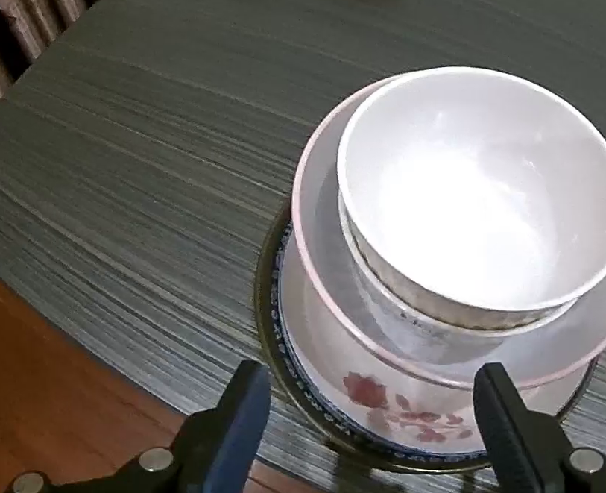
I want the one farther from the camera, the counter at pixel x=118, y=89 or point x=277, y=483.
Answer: Looking at the counter at pixel x=118, y=89 and point x=277, y=483, the one further back is point x=277, y=483.
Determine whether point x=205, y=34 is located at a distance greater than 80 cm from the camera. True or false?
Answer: false
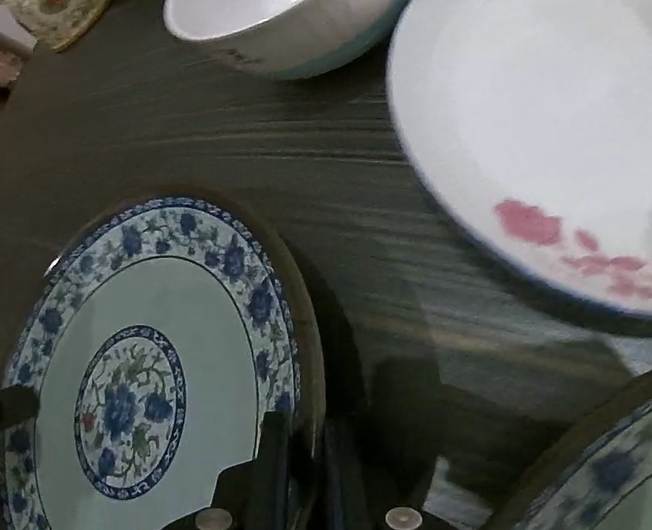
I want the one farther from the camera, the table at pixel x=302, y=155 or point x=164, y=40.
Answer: Looking at the table at pixel x=302, y=155 and point x=164, y=40, the one further back is point x=164, y=40.
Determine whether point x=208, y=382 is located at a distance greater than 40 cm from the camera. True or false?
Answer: false
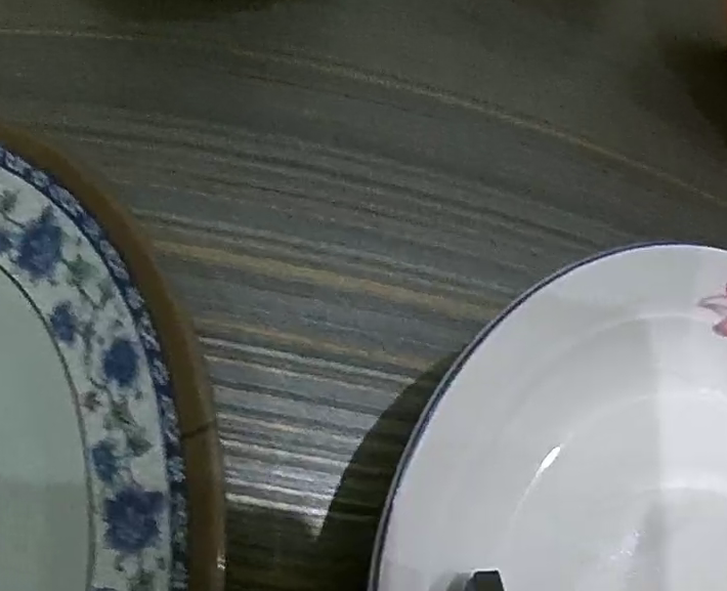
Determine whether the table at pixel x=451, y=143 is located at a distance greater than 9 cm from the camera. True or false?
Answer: true
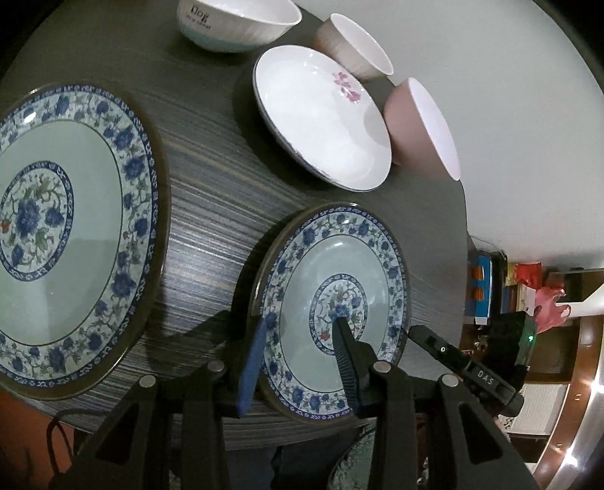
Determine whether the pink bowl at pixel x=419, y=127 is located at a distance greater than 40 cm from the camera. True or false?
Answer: false
